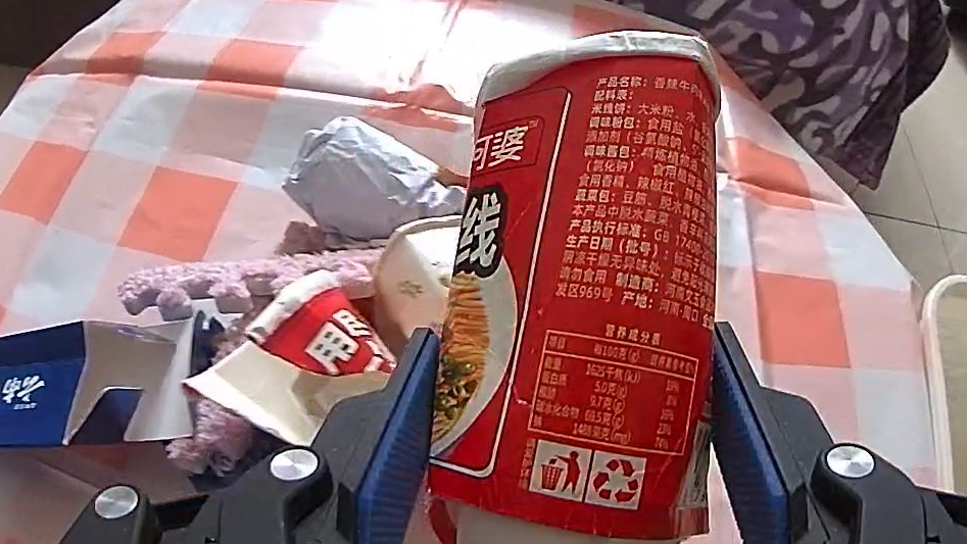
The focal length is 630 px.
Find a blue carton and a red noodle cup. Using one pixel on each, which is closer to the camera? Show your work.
Blue carton: pixel (88, 381), depth ~ 17.5 cm
Red noodle cup: pixel (571, 404), depth ~ 9.2 cm
Compare the depths: 9.2 < 17.5
Closer: red noodle cup
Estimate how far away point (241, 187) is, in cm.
30.7
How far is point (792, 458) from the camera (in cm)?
8.0
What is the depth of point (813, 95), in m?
0.524
